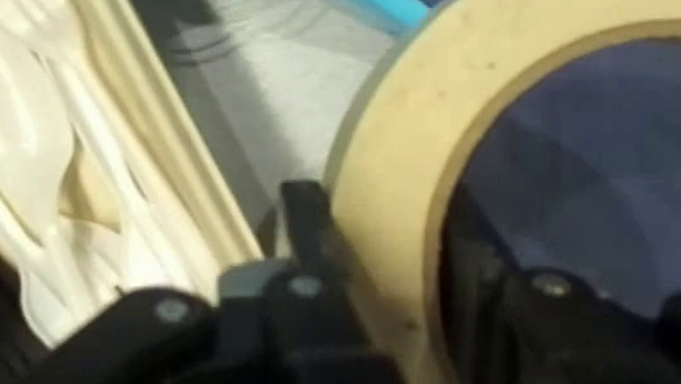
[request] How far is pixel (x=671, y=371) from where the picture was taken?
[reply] Estimated at 11.0 cm.
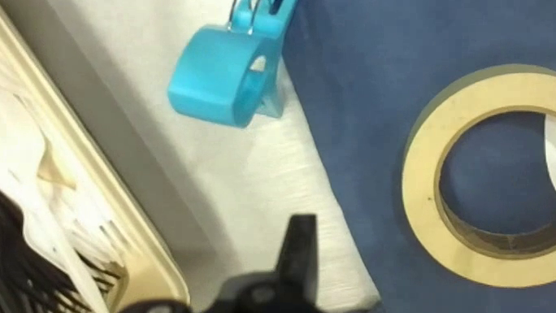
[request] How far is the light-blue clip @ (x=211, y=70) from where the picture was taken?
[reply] Estimated at 19.6 cm.
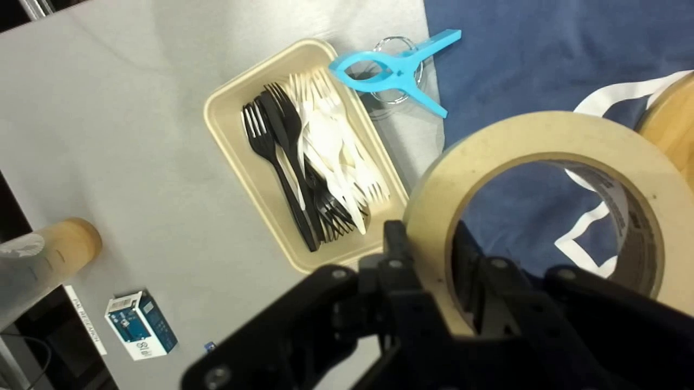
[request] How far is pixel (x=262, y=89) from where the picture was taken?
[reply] Estimated at 40.2 cm.
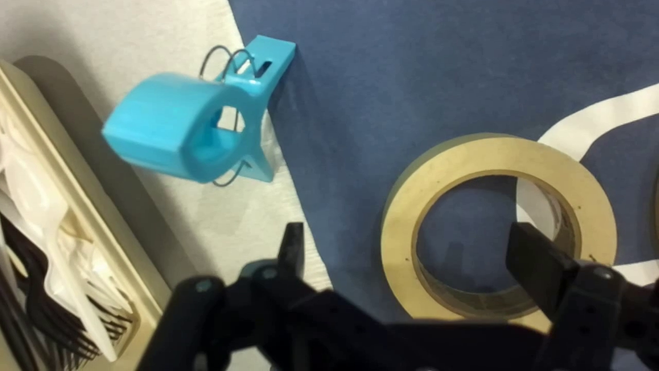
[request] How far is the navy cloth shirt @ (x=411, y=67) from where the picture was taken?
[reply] Estimated at 19.9 cm.
